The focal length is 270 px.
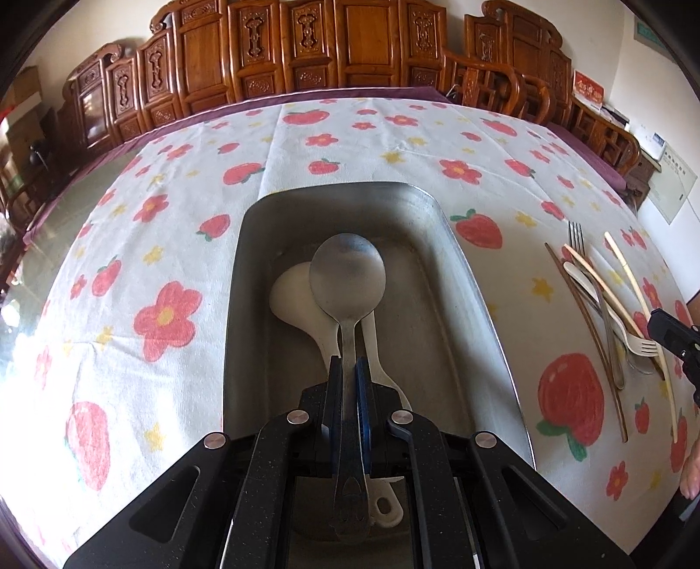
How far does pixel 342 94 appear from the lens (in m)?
0.790

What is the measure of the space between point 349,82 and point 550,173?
95.6 centimetres

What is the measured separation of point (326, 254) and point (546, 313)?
0.180 metres

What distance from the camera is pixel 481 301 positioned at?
0.398ft

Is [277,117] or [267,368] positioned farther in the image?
[277,117]

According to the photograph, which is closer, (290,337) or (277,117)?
(290,337)

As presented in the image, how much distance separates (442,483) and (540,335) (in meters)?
0.170

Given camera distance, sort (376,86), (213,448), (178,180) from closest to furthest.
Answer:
(213,448) → (178,180) → (376,86)

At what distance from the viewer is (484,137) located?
0.358 m

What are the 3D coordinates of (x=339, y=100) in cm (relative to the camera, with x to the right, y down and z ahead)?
(-2.0, -39.8, 43.8)

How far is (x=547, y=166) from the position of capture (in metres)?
0.327

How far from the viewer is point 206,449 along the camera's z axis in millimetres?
61

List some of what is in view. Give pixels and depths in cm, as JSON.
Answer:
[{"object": "metal spoon", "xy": [347, 273], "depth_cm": 15.1}, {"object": "white spoon", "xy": [291, 293], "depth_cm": 15.8}, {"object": "metal tray", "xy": [249, 244], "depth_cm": 15.4}]

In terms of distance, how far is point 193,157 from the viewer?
32.6 centimetres

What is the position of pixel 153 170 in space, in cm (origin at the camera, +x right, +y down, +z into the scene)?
(-32.8, -21.4, 32.4)

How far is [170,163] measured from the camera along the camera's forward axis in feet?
1.068

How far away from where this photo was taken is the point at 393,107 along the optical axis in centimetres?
41.6

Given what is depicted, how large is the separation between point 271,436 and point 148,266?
23.1 centimetres
